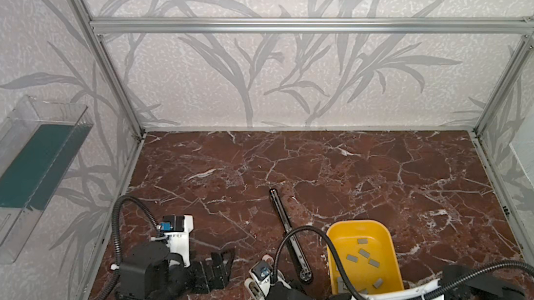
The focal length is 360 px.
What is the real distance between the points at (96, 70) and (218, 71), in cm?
34.1
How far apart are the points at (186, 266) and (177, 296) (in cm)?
5.4
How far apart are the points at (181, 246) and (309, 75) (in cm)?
68.5
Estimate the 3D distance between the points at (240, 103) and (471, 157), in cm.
77.7
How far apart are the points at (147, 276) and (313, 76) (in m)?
0.792
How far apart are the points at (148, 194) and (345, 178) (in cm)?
59.6
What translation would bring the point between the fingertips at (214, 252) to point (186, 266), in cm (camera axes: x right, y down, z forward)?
-2.8, -0.1, -10.1
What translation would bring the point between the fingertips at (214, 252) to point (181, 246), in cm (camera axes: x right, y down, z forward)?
-3.9, -3.3, -9.4
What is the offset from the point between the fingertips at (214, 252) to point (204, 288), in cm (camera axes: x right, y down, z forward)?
0.3, 3.9, -10.1
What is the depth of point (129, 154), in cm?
123.4
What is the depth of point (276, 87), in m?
1.154
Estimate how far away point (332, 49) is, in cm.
105.2
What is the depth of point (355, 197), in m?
1.064
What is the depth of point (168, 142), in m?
1.204
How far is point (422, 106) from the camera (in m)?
1.226
